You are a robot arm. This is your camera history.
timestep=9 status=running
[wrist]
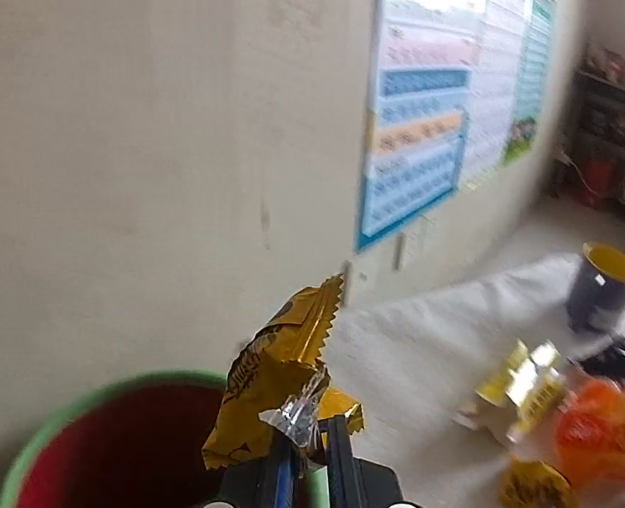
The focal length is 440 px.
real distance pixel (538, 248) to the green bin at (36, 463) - 174 cm
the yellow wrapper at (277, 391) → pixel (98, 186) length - 27 cm
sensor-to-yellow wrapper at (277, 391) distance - 12 cm
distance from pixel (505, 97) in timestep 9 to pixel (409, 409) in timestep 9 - 96 cm
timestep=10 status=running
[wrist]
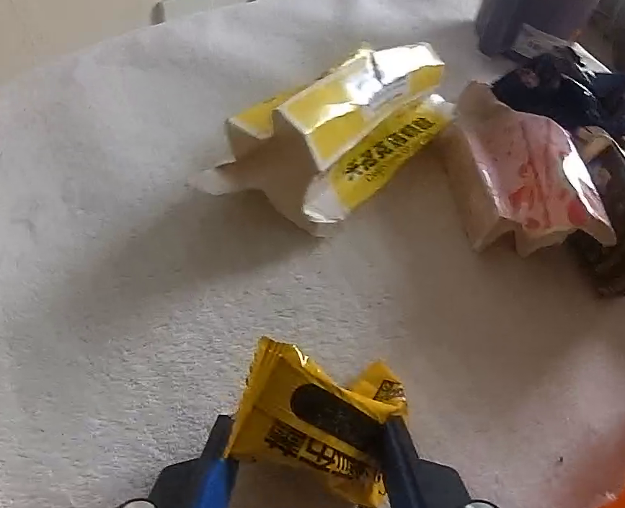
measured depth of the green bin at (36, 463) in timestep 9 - 27 cm
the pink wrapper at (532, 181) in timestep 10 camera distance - 18 cm
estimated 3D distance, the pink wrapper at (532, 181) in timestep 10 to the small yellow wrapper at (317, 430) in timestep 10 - 14 cm
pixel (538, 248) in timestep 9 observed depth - 159 cm
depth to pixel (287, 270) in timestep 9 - 56 cm
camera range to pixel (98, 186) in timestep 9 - 32 cm
